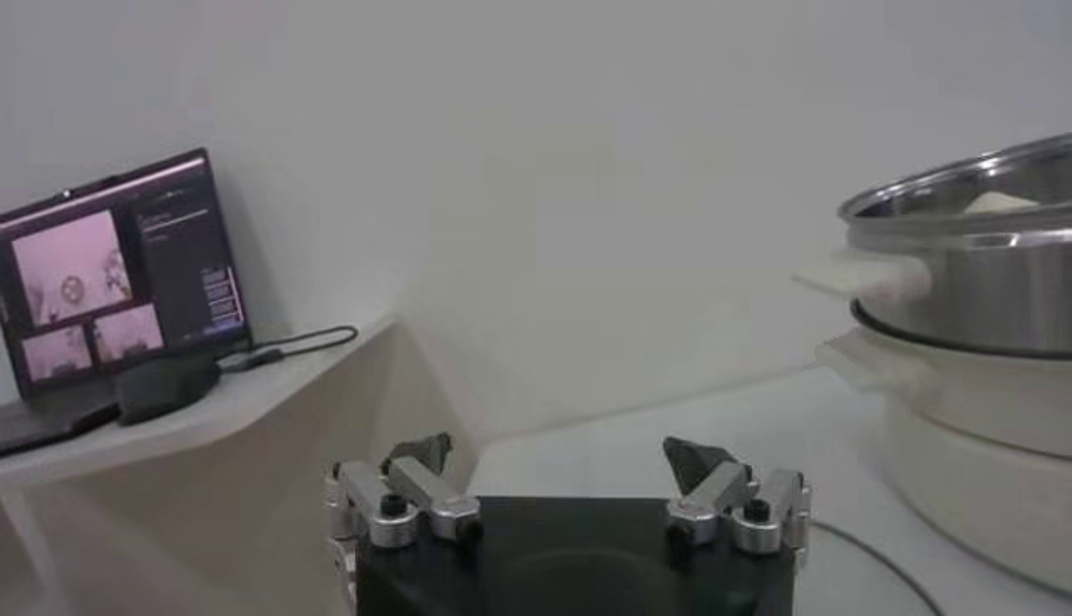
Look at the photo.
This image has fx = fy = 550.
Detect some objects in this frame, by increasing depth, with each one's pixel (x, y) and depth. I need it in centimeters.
- white electric steamer pot: [957, 278], 28.8 cm
- black computer mouse: [154, 389], 44.7 cm
- black cable: [258, 354], 56.8 cm
- black laptop: [104, 278], 71.5 cm

